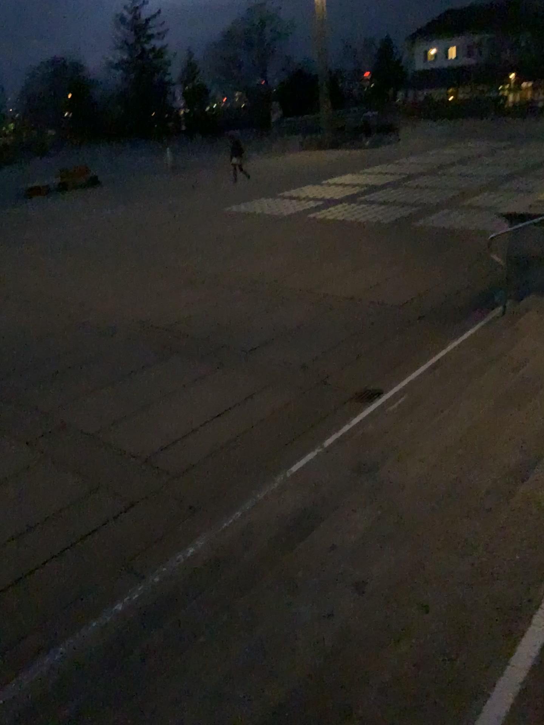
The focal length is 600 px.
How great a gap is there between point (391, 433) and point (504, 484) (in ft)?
4.70

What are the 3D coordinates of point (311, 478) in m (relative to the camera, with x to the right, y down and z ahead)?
(0.27, 0.81, 3.93)

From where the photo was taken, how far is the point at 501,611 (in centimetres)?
194

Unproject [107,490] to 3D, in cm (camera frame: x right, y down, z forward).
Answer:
(-121, 100, 447)

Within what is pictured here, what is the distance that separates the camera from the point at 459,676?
5.77ft

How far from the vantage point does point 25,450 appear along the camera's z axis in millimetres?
4969

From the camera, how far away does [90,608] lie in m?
3.33

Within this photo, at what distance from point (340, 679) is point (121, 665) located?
114 centimetres

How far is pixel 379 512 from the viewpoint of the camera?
3.03 meters

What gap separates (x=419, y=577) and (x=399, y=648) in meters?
0.41

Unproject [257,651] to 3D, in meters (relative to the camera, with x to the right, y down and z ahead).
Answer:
(-0.05, 1.13, 2.30)

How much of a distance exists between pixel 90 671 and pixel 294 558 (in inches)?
41.0

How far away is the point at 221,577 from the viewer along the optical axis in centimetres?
309

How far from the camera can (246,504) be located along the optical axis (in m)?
4.01

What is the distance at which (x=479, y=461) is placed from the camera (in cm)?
309

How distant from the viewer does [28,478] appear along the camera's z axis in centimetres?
466

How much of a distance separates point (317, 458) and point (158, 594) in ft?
4.93
